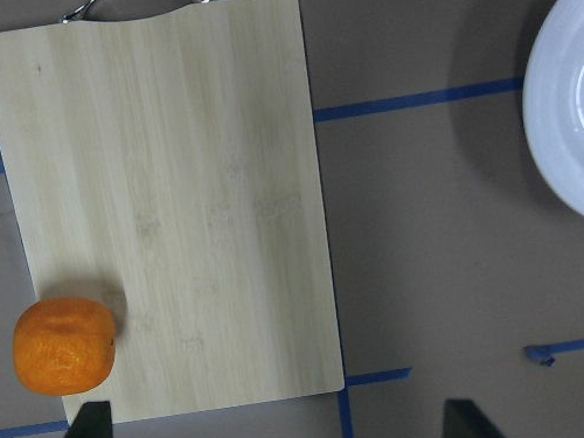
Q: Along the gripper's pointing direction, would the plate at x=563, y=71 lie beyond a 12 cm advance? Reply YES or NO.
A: YES
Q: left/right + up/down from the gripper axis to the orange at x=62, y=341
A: 13.4 cm left, 5.4 cm down
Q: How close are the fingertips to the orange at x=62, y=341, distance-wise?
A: 26.4 cm
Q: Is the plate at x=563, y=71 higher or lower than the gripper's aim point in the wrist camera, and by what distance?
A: 14.0 cm up
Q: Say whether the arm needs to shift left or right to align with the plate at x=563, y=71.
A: Right
